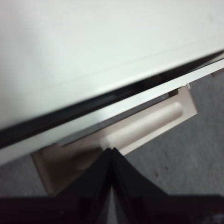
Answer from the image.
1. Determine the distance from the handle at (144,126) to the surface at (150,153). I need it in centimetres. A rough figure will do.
24 cm or so.
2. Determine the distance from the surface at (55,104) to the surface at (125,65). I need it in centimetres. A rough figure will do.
4 cm or so.
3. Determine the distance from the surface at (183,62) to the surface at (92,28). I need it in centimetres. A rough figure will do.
6 cm or so.
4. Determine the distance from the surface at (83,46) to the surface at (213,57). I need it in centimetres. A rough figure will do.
9 cm or so.
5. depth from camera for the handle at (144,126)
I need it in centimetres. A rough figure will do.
That's 13 cm.
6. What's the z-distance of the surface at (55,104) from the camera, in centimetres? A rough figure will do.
I'd say 10 cm.
